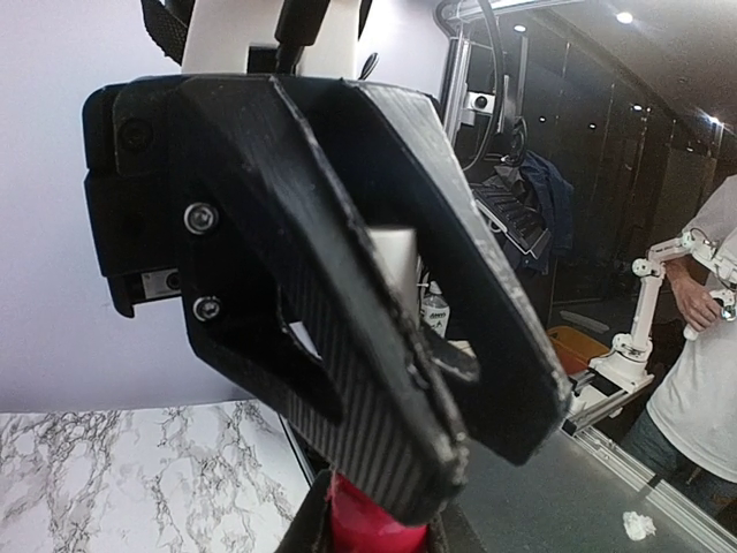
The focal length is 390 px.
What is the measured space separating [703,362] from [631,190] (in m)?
3.829

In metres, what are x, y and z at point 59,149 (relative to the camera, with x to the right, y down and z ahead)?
(-0.458, -0.195, 0.411)

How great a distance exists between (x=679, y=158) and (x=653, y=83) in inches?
46.00

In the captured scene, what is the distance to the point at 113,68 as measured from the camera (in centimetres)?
40.8

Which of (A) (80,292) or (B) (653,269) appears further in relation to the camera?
(B) (653,269)

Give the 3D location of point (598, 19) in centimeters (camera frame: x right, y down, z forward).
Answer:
(194.5, -231.4, 247.4)

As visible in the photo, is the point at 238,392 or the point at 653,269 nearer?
the point at 238,392

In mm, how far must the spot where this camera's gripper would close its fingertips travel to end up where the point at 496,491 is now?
542

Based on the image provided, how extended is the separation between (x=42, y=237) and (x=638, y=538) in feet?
3.358

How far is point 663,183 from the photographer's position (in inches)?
143.67

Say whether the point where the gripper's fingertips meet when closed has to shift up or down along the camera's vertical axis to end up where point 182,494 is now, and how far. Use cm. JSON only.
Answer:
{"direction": "down", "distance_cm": 22.9}

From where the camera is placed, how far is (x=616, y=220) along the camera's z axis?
368.9cm

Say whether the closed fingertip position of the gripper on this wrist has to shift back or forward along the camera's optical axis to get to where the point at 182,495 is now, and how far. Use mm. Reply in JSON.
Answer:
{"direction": "forward", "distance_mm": 329}

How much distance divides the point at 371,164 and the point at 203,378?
2.255ft

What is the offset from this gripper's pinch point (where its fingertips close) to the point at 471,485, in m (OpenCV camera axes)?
(0.147, 0.258, 0.442)

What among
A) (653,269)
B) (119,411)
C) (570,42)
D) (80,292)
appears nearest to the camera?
(80,292)

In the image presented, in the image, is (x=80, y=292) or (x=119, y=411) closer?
(x=80, y=292)

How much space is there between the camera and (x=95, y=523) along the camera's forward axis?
33.5cm

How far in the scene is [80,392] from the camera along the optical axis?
0.536 meters

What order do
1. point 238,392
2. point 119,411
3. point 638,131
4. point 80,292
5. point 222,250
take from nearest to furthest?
point 222,250
point 80,292
point 119,411
point 238,392
point 638,131

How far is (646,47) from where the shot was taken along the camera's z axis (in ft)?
7.989

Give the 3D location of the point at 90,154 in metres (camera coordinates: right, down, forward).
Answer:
(-0.059, -0.027, 0.062)

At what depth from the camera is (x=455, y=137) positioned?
68.5cm

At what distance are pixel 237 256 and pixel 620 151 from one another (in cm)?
442.8

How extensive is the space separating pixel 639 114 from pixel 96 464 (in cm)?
482.3

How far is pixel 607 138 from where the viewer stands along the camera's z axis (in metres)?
3.272

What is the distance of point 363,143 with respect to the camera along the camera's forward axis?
67mm
